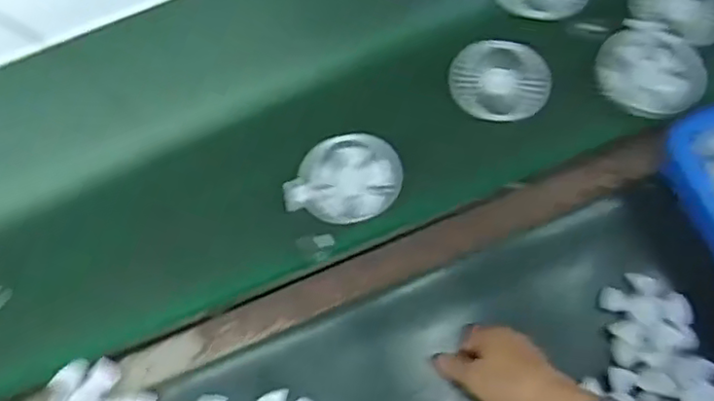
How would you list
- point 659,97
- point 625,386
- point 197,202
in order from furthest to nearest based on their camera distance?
point 197,202
point 659,97
point 625,386

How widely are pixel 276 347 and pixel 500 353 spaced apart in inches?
8.82

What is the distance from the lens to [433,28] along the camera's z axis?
72.7 cm

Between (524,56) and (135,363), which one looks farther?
(524,56)

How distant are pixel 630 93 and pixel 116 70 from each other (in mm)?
545

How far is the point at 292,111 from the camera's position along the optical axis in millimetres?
740

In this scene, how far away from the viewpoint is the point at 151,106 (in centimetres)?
70.5

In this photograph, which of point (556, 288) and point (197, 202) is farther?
point (197, 202)

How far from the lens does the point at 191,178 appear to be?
75.7 centimetres

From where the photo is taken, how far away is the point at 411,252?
0.69m

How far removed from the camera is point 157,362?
0.64 meters

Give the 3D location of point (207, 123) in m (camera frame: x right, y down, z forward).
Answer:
(-0.168, -0.087, 0.723)

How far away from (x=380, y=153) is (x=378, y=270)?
4.92 inches

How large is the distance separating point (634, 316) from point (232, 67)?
19.03 inches

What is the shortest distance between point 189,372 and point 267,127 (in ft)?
0.92

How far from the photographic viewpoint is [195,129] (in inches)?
28.63

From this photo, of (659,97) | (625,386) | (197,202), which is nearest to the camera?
(625,386)

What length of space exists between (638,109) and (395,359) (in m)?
0.37

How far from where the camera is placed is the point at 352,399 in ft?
2.25

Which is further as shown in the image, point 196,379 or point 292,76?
point 292,76

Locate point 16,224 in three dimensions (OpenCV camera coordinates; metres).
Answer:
(-0.392, 0.027, 0.737)

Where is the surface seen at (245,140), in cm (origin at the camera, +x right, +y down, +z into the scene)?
(-12.9, -6.9, 74.1)

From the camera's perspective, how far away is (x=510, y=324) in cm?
66.2
